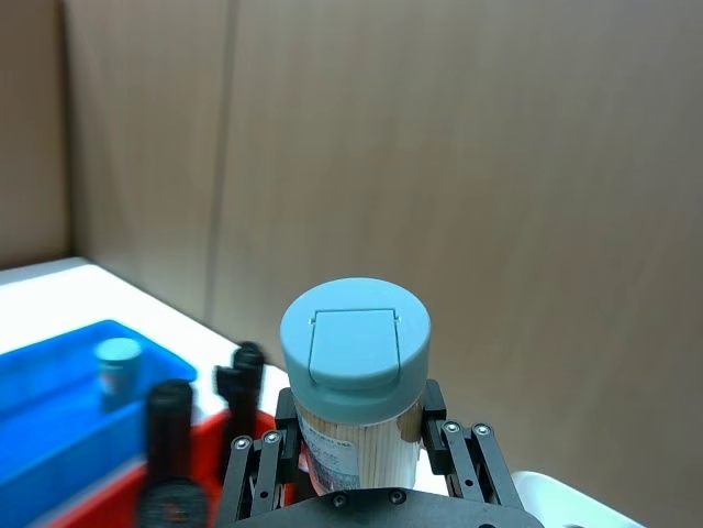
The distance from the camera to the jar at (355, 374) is 11.1 cm.
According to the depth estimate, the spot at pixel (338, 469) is 13.4 cm from the camera.
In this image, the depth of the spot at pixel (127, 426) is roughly 44.8 cm.
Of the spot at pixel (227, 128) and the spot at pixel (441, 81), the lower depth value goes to the spot at pixel (441, 81).
